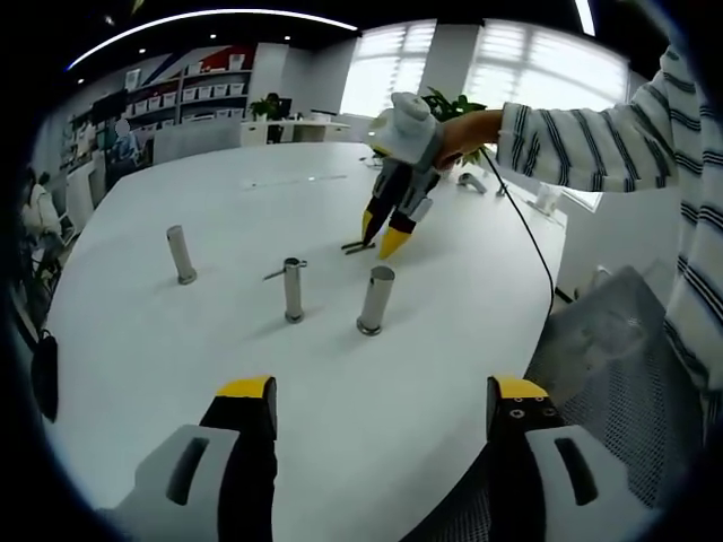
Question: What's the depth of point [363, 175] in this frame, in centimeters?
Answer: around 65.4 cm

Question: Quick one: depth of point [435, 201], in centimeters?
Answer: around 59.5 cm

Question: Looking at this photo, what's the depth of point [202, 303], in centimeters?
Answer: around 19.8 cm

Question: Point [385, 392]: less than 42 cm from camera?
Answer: yes

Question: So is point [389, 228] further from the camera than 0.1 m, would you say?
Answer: yes

